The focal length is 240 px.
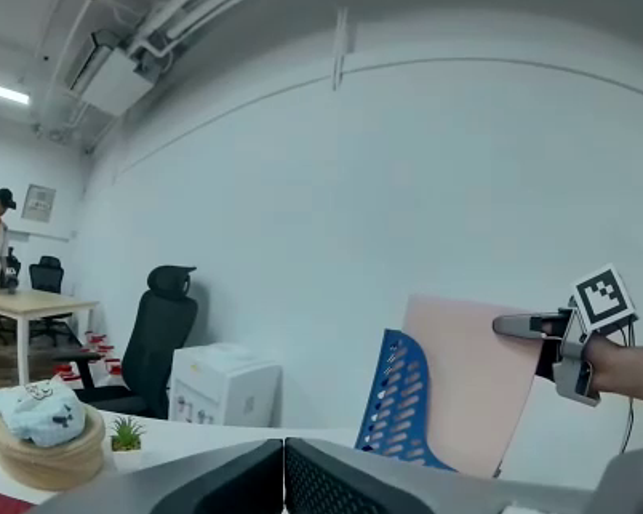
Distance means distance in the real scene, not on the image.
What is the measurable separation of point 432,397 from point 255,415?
662 millimetres

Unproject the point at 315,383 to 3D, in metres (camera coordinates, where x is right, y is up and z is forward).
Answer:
(-0.012, -0.455, 0.798)

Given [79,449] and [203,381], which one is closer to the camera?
[79,449]

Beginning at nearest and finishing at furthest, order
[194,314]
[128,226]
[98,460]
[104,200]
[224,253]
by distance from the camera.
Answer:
[98,460]
[194,314]
[224,253]
[128,226]
[104,200]

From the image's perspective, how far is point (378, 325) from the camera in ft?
2.515

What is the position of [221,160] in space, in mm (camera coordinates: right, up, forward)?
(-542, 562, 1303)

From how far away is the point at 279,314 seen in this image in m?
0.929

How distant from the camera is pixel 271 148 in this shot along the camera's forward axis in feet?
3.773

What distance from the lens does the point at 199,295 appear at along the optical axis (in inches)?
45.37

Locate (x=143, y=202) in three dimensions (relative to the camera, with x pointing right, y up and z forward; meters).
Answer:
(-1.404, 0.510, 1.681)

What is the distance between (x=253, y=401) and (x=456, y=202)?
95.0 centimetres

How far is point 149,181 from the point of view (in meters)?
1.697

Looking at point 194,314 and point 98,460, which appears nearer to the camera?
point 98,460

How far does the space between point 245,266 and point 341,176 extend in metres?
0.551

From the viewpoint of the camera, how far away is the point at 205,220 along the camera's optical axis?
49.33 inches

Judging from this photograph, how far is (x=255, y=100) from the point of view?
129.9 cm

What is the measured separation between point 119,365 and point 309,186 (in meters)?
1.467

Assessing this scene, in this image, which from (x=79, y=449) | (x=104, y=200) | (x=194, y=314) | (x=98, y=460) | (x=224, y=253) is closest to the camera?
(x=79, y=449)

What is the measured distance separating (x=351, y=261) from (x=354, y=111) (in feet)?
2.125

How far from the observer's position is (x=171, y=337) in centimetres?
88.9

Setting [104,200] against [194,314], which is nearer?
[194,314]

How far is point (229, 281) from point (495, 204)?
3.530ft

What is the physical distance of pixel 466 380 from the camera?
32.2cm
